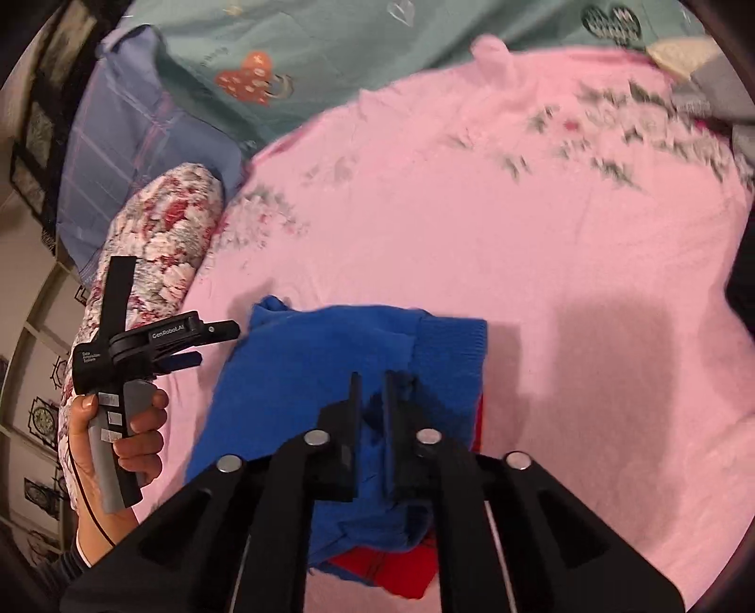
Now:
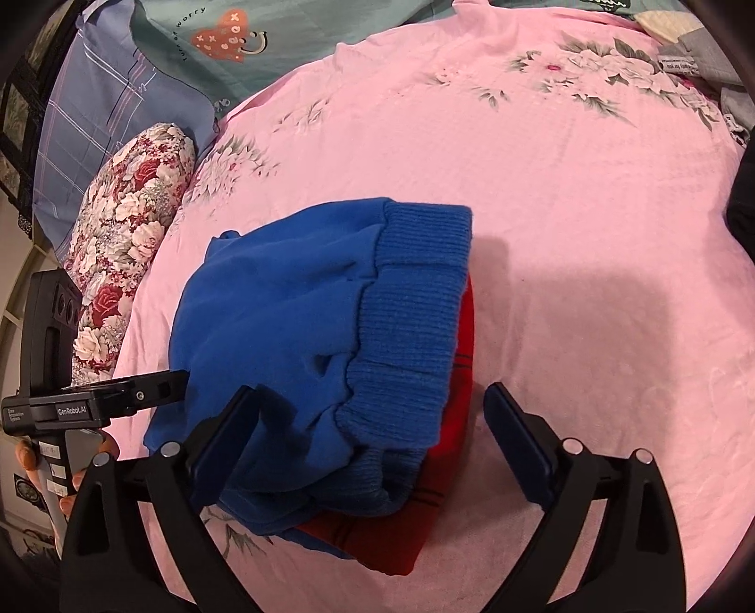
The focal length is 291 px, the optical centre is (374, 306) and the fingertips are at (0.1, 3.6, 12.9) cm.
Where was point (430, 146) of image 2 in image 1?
[455, 222]
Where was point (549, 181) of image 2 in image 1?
[564, 265]
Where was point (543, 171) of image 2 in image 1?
[560, 255]
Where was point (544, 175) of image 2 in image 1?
[560, 259]
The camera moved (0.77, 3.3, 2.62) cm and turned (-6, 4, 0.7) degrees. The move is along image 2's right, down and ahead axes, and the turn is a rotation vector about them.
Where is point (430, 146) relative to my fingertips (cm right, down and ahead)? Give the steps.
Match in image 1: (455, 222)
Lens distortion: too large to triangulate
Estimated depth ≈ 21.2 cm
Right of the camera ≈ 4.6 cm
Down from the camera ≈ -13.3 cm
Offset = (right, down, depth) - fingertips = (4.6, -13.3, 21.2) - (0.1, 3.6, 12.9) = (4.5, -16.9, 8.3) cm
If I closed now, would that point be between the fingertips? no
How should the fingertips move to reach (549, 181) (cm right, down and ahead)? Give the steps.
Match in image 1: (564, 265)
Lens distortion: too large to triangulate
Estimated depth ≈ 15.0 cm
Right of the camera ≈ 11.3 cm
Down from the camera ≈ -8.1 cm
Offset = (right, down, depth) - fingertips = (11.3, -8.1, 15.0) - (0.1, 3.6, 12.9) = (11.2, -11.7, 2.1) cm
If I closed now, would that point be between the fingertips? no
